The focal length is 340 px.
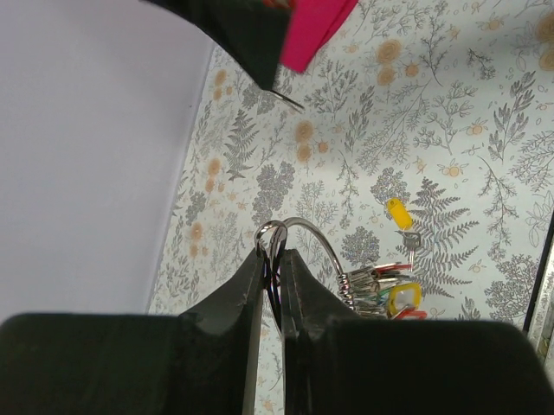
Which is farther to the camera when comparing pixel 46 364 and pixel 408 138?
pixel 408 138

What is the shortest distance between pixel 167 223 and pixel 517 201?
0.70 m

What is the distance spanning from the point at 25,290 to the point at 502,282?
2.601 ft

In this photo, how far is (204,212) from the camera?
734mm

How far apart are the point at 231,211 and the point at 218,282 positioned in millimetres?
144

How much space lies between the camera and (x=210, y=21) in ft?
0.73

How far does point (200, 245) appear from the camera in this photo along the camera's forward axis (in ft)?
2.38

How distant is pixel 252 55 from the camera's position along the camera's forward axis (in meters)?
0.25

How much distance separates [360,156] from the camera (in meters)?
0.52

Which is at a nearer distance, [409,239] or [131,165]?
[409,239]

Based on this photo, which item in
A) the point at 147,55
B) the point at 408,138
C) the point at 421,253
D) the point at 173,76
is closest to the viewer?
the point at 421,253

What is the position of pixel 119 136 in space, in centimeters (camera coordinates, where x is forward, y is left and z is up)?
(71.7, 34.4, 16.3)

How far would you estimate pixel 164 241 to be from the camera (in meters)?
0.82

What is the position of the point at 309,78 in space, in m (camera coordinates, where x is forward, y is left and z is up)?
(0.606, -0.055, 0.242)

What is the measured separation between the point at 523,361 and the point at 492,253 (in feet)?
1.40

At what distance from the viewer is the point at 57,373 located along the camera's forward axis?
0.098 feet

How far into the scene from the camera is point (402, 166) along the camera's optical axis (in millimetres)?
474

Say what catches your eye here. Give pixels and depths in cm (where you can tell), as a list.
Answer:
- silver keyring (304, 232)
- loose yellow-headed key (397, 214): 46.5 cm
